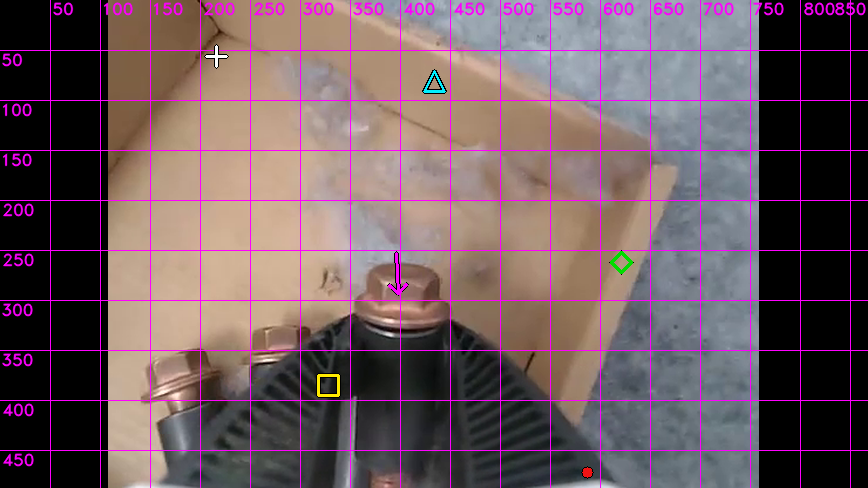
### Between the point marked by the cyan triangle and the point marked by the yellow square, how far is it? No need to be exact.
about 11 cm

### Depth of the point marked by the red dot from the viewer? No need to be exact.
about 8 cm

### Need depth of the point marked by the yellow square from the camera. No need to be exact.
about 10 cm

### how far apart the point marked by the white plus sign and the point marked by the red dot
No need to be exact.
about 19 cm

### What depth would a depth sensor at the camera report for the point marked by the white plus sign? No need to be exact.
about 20 cm

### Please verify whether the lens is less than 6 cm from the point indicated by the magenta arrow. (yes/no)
no

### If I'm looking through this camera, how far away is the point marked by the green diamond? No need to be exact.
about 14 cm

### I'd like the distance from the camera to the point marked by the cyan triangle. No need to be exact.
about 17 cm

